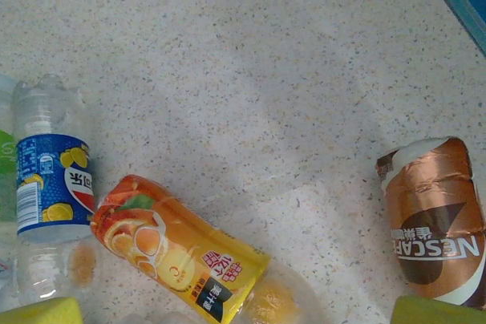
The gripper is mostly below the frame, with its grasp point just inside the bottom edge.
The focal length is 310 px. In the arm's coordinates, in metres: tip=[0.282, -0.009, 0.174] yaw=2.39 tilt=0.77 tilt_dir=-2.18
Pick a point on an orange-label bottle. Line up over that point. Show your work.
Orange-label bottle: at (143, 224)
Going straight down, the gripper lands at: (257, 302)
Gap right in the picture ≈ -0.077 m
Gap up in the picture ≈ 0.051 m
Picture right, in the arm's axes = (cos(yaw), sin(yaw)) = (cos(2.39), sin(2.39)) = (-0.731, 0.683)
Picture up, in the arm's axes = (-sin(yaw), cos(yaw)) = (-0.683, -0.731)
Move = gap right * picture right + gap up * picture up = -0.077 * (-0.731, 0.683) + 0.051 * (-0.683, -0.731) = (0.021, -0.090) m
Target = tip + move = (0.282, -0.009) + (0.021, -0.090) = (0.303, -0.099) m
Length of the move = sqrt(0.021^2 + (-0.090)^2) = 0.092 m
Already lined up (within 0.02 m)? 0.092 >= 0.02, so no
